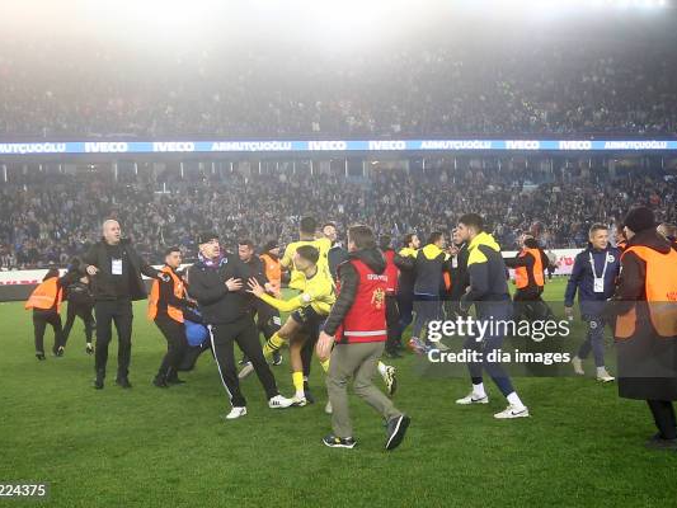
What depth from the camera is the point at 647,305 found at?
20.4ft

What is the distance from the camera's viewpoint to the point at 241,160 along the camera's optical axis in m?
38.6

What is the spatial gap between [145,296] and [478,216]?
4.46m

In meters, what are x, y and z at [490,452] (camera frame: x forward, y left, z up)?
(6.42, -1.32, -1.72)

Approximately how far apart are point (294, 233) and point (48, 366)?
22928 millimetres

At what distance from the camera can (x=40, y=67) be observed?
38.4m

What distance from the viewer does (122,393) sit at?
9.63m

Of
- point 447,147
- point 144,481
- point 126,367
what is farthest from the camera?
point 447,147

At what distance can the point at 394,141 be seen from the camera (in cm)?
3817

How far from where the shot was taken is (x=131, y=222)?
33.5m

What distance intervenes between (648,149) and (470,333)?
125 ft

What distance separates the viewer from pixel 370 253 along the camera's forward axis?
21.7 feet

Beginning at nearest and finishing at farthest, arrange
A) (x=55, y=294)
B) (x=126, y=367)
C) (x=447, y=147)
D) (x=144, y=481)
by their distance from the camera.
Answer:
(x=144, y=481), (x=126, y=367), (x=55, y=294), (x=447, y=147)

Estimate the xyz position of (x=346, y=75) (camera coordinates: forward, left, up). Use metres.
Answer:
(43.47, -0.45, 10.43)

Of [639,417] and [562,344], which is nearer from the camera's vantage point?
[639,417]

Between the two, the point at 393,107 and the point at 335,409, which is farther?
the point at 393,107

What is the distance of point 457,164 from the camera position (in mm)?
41804

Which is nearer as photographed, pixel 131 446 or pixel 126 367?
pixel 131 446

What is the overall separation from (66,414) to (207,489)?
3489 mm

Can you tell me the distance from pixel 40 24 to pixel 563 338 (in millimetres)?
38067

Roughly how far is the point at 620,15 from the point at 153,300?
165ft

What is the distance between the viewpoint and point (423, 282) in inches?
494

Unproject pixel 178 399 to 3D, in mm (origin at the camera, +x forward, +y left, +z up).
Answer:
(9184, 1974, -1794)
